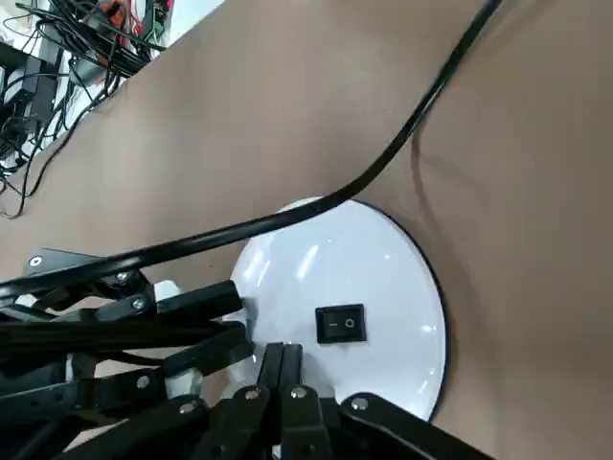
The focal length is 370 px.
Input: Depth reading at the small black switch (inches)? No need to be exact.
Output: The small black switch sits about 7 in away.
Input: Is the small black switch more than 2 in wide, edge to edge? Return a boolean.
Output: false
